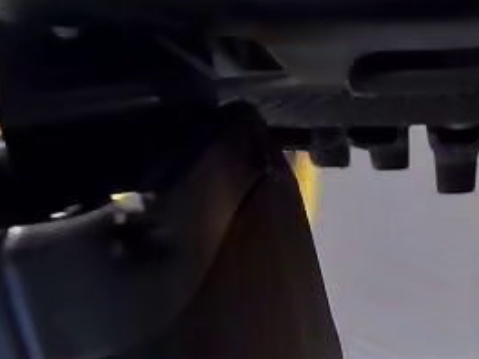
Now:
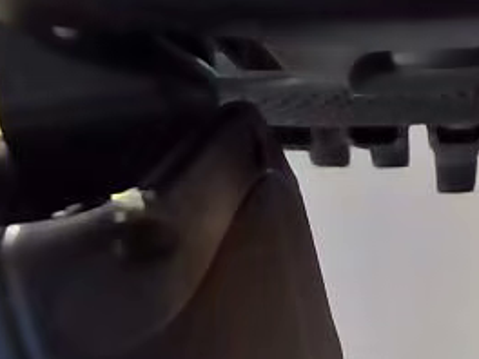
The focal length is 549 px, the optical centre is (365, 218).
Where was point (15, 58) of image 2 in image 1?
on the gripper
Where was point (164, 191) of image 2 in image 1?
on the gripper
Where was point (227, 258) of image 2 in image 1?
on the gripper
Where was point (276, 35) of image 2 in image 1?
on the gripper
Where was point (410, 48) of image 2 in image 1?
on the gripper
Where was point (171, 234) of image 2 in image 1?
on the gripper
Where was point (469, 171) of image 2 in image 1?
on the gripper
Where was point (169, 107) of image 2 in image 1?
on the gripper
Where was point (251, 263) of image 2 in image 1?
on the gripper
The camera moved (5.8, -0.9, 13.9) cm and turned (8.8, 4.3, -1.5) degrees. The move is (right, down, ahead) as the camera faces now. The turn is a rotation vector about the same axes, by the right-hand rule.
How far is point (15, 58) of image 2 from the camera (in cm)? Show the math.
Same point in image 1: it moves with the camera, so can't triangulate
Depth ≈ 6.1 cm
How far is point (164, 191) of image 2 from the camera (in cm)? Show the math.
Same point in image 1: it moves with the camera, so can't triangulate
Depth ≈ 5.7 cm
